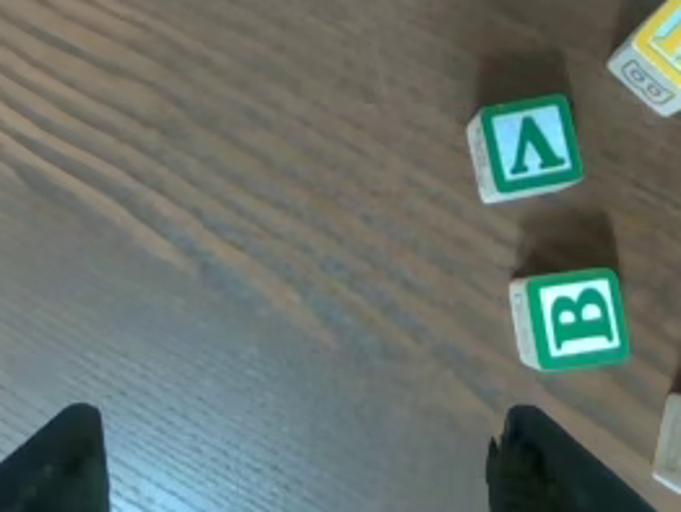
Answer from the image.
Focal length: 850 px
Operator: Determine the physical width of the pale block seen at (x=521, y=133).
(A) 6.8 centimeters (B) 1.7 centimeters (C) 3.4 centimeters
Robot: (C) 3.4 centimeters
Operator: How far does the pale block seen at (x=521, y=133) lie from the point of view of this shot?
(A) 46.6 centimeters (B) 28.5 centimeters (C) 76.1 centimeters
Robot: (B) 28.5 centimeters
